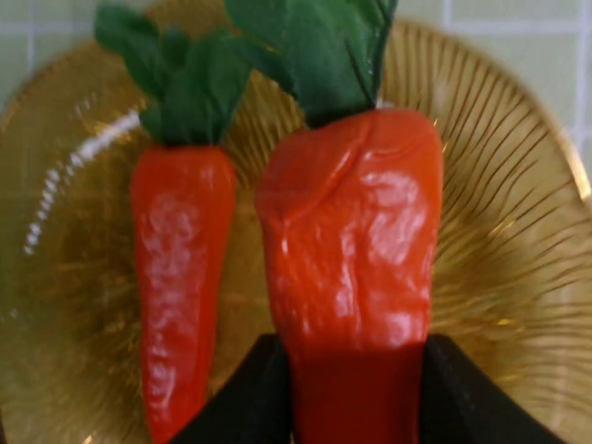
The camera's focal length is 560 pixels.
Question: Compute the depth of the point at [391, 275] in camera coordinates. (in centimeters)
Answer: 10.1 cm.

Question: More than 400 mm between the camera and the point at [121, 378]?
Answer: No.

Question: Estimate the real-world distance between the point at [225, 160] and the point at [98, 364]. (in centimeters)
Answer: 10.8 cm.

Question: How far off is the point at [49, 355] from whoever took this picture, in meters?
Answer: 0.235 m.

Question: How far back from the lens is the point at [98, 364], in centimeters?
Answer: 23.7 cm.

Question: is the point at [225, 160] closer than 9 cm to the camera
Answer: No.

